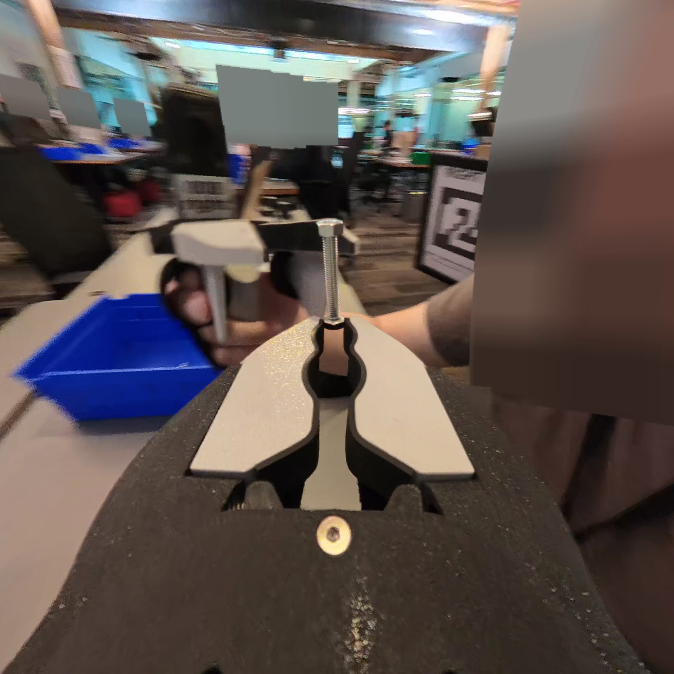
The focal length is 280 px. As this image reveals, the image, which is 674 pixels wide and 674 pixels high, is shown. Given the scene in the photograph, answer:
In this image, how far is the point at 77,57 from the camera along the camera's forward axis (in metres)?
4.731

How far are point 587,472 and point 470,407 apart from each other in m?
0.300

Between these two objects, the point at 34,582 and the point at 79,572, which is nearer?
the point at 79,572

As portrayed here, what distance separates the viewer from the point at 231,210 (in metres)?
0.227

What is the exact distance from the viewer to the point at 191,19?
4276 millimetres

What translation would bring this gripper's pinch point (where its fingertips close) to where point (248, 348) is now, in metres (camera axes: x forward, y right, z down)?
(0.060, -0.063, 0.016)

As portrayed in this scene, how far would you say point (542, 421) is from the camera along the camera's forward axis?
1.028 ft

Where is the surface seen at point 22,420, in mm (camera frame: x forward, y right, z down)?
(403, -448, 119)

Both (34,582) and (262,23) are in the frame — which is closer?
(34,582)

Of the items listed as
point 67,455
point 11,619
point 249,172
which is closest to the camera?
point 11,619

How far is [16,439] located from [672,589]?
0.701 metres

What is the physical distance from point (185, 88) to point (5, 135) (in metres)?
3.955

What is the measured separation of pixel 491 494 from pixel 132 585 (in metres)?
0.066

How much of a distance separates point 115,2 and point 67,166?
2928 mm

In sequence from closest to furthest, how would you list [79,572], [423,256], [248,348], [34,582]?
1. [79,572]
2. [248,348]
3. [34,582]
4. [423,256]

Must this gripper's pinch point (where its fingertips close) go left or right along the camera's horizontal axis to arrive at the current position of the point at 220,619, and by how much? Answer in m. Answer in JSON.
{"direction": "left", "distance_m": 0.016}

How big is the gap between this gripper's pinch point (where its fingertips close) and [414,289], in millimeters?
2389

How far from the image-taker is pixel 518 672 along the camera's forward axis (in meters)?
0.037

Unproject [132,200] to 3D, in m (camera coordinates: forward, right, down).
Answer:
(4.047, -2.921, -1.957)

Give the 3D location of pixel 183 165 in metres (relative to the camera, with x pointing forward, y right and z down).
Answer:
(0.194, -0.105, -0.117)

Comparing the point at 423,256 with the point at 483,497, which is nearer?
the point at 483,497

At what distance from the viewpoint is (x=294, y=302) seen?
222mm

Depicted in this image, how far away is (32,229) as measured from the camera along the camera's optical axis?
1.018 metres

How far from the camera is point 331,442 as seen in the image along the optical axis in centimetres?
39.3

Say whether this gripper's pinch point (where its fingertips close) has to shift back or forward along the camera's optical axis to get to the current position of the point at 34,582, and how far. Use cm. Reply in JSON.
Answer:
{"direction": "forward", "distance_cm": 11.7}

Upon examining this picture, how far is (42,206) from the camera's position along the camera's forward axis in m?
1.082

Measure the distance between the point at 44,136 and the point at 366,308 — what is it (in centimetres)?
414.4
